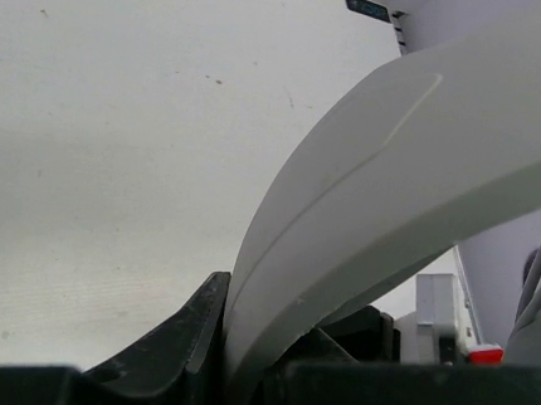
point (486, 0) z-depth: 33 in
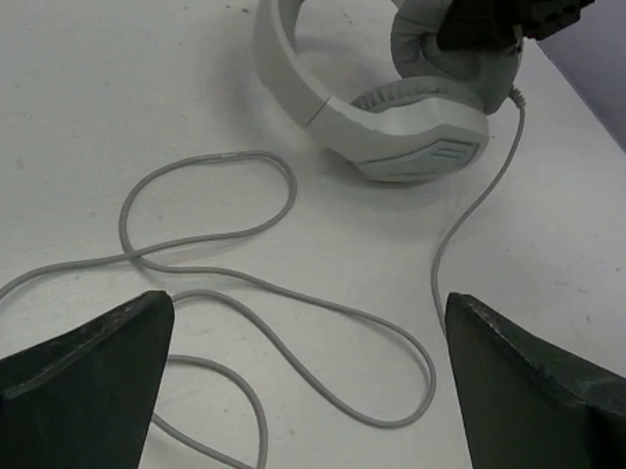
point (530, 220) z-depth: 20 in
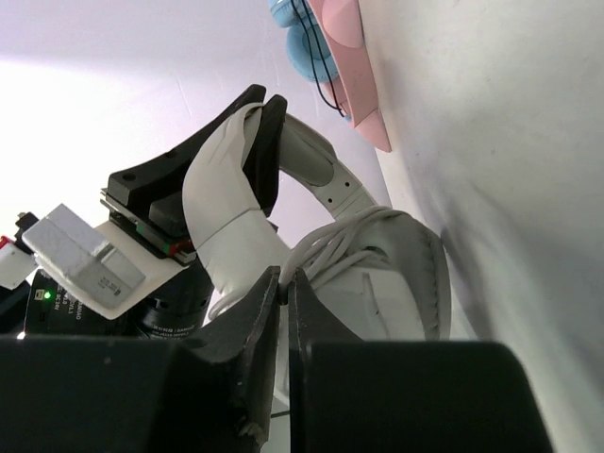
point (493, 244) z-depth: 5 in
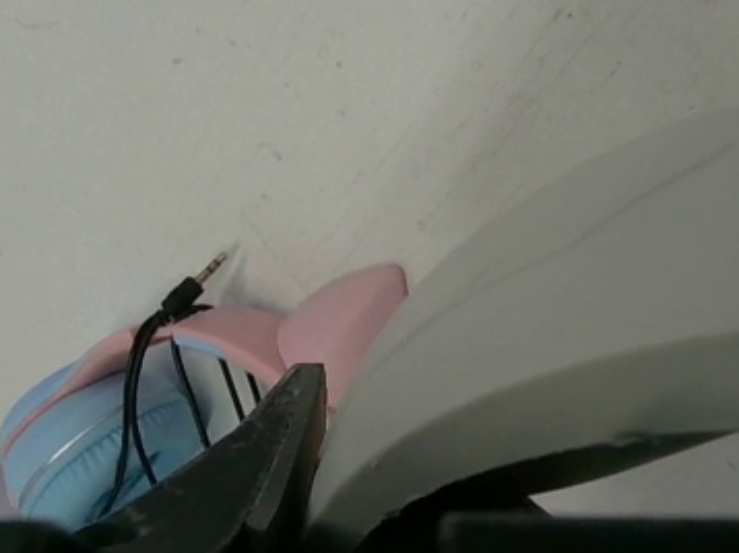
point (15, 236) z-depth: 17 in
